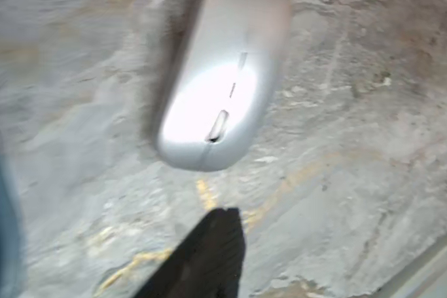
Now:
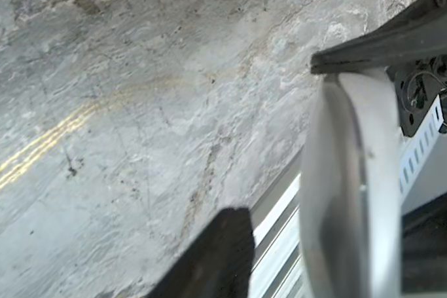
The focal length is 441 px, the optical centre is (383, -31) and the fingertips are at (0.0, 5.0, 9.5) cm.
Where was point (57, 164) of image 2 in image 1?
[320, 179]
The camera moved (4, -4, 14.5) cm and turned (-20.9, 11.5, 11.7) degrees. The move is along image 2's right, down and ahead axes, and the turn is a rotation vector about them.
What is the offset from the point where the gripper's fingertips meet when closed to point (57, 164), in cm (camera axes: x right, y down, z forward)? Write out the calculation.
Match in image 1: (320, 179)
Lens distortion: small
With the camera's turn undone = (320, 179) rotated by (20.9, -11.5, -11.7) degrees = (263, 25)
Parallax in x = 263 - 57 = 206 px
Pixels from centre = 263 - 383 = -120 px
Depth = (focal length * move right - pixels from centre * move ahead) / parallax = (441 * 4 - (-120) * 14.5) / 206 = (1764 - (-1740)) / 206 = 3504 / 206 = 17.0 cm
Right of the camera ≈ -12.6 cm
Down from the camera ≈ 7.0 cm
From the fingertips = (right, down, depth) - fingertips = (-12.6, 7.0, 17.0) - (0.0, 5.0, 9.5) = (-12.6, 2.0, 7.5) cm
Would closing now pinch that exact spot? no
